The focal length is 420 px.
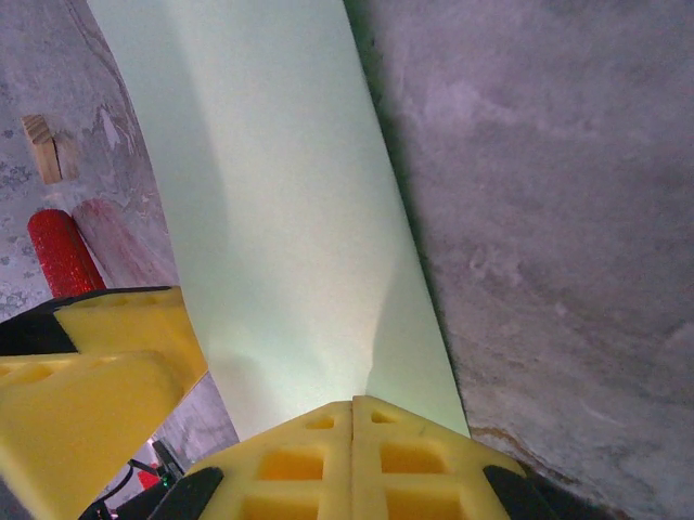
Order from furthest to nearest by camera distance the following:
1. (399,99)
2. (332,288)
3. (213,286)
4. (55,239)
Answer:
(55,239) → (213,286) → (332,288) → (399,99)

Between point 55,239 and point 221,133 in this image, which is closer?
point 221,133

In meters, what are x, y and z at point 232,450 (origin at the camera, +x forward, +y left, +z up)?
(0.069, 0.019, -0.031)

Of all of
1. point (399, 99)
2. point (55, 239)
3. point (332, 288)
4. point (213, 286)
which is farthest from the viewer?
point (55, 239)

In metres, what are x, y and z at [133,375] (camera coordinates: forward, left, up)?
(0.101, 0.052, -0.028)

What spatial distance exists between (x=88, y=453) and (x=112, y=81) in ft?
0.438

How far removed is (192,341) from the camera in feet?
0.480

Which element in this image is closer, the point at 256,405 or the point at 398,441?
the point at 398,441

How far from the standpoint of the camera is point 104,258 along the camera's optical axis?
34.7 centimetres

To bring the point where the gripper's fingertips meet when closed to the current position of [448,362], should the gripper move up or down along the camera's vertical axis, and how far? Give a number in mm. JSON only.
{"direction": "up", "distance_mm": 19}

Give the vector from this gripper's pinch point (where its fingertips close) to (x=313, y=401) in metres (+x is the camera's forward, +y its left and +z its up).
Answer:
(0.010, 0.009, 0.001)

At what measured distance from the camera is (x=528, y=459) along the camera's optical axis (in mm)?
62

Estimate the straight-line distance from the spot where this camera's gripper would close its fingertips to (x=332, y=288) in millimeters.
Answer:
33

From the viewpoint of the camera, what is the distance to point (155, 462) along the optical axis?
540 millimetres

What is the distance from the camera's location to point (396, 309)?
70 millimetres

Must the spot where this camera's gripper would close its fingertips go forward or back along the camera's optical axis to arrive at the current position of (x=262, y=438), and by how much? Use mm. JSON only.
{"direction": "back", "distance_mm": 20}

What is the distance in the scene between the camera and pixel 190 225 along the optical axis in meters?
0.122

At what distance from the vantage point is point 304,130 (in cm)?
7.0

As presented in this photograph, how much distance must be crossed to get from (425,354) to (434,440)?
0.60 inches

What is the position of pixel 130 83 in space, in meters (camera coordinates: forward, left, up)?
(0.123, 0.064, 0.052)

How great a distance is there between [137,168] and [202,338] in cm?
8.0

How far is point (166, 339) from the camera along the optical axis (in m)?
0.143

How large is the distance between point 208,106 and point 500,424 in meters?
0.083

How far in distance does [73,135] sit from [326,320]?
0.265 meters

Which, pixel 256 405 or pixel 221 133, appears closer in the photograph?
pixel 221 133

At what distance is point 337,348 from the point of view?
0.085 m

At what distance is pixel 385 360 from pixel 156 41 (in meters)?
0.091
